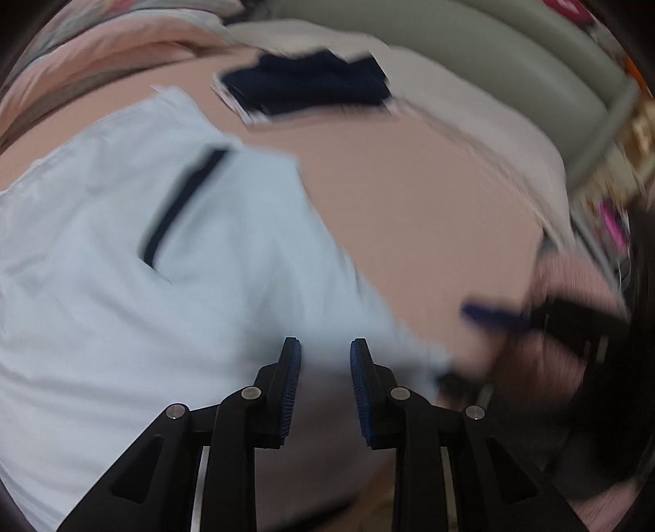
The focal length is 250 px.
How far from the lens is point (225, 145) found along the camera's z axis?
0.201 meters

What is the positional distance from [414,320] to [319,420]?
0.086 m

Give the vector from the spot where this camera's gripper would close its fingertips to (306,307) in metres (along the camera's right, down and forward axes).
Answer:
(-0.010, -0.019, 0.013)

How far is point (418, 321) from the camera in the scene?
15.6 centimetres

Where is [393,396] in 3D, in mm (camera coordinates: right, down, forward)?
(23, 39, 75)

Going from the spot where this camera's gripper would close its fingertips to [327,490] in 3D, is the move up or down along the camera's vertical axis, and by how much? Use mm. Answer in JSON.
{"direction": "down", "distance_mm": 73}

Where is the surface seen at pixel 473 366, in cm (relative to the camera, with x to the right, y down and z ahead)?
(10.5, 6.2, 14.8)

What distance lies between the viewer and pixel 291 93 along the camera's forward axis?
221mm

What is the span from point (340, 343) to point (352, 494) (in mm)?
87

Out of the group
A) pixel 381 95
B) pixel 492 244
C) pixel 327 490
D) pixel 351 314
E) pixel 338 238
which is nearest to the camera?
pixel 327 490

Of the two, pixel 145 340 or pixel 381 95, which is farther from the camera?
pixel 381 95

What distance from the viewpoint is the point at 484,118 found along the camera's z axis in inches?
13.06

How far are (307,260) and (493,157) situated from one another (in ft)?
1.180

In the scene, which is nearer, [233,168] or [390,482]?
[390,482]

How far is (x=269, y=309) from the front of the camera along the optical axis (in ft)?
0.452

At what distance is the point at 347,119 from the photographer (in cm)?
27.9

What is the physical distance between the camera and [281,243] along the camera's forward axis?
0.520 feet

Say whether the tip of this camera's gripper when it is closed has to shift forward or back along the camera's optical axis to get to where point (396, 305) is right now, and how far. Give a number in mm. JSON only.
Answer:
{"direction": "forward", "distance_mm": 27}

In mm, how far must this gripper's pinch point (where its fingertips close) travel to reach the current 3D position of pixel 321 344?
5

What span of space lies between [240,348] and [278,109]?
24.4 centimetres

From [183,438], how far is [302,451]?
70 millimetres

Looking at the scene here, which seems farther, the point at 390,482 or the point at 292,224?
the point at 292,224

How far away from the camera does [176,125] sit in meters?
0.211

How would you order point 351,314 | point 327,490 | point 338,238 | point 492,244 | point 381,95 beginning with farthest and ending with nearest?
point 381,95
point 492,244
point 338,238
point 351,314
point 327,490

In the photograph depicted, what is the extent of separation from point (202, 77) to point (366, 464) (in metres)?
0.560

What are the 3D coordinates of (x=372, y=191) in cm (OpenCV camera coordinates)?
(4.2, -7.7, 21.0)

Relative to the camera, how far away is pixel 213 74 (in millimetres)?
322
